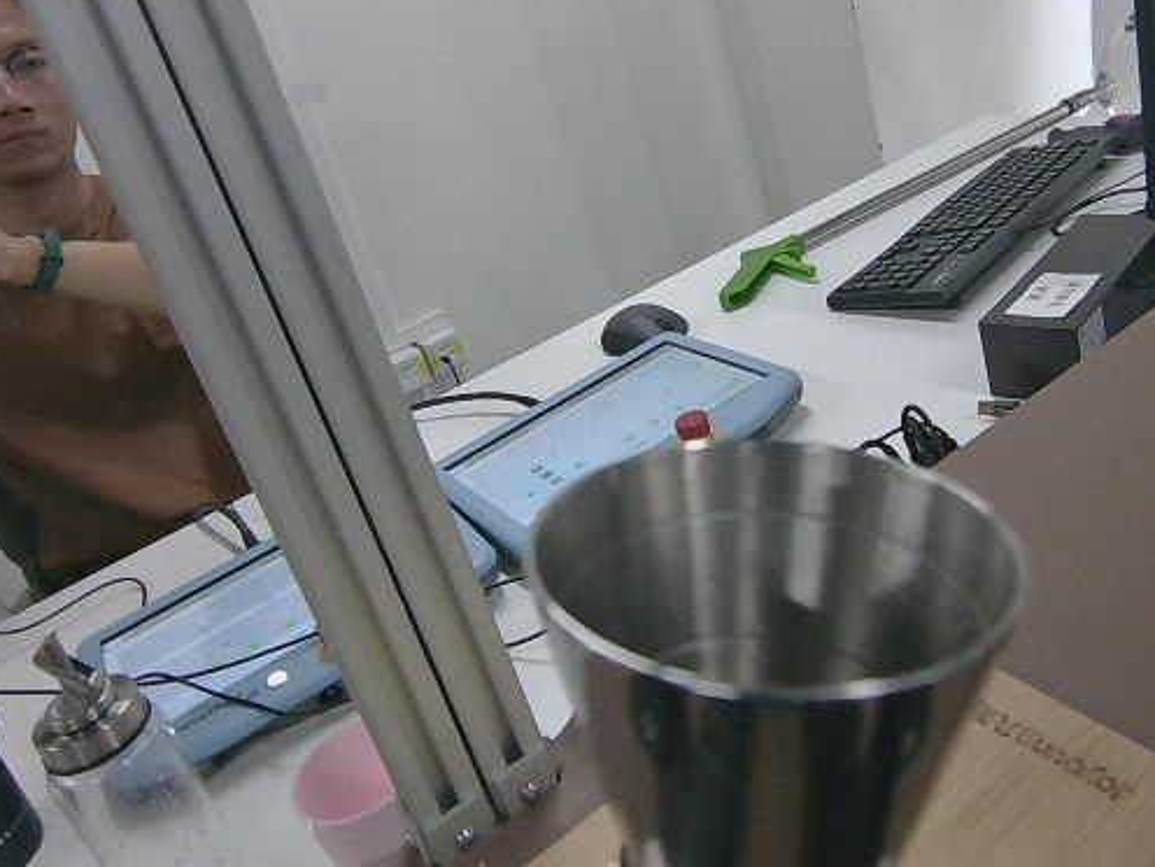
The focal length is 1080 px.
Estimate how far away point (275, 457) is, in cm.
39.8
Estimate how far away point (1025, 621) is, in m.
0.513
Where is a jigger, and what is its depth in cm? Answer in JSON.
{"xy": [802, 732], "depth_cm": 13.0}
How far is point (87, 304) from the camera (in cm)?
127.1
